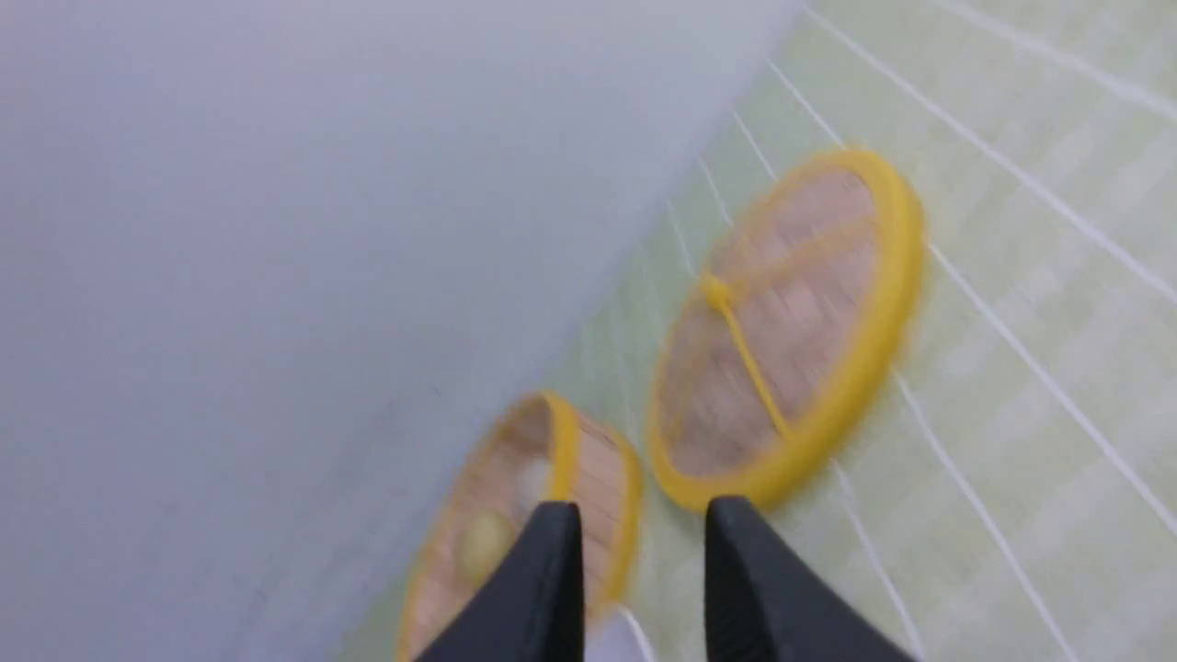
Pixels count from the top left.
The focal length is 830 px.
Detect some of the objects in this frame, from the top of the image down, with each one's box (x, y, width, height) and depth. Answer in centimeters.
yellow round wall clock: [648, 150, 276, 363], 43.4 cm
yellow round container: [397, 393, 244, 269], 53.7 cm

